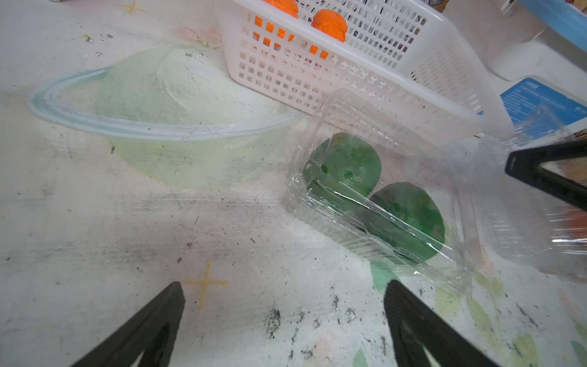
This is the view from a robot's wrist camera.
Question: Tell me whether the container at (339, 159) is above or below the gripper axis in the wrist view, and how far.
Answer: up 1.8 cm

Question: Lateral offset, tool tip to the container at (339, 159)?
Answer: right 4.7 cm

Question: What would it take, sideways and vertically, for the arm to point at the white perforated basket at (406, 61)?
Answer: right 21.5 cm / up 9.5 cm

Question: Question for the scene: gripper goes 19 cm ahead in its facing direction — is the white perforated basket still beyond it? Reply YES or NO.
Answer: YES

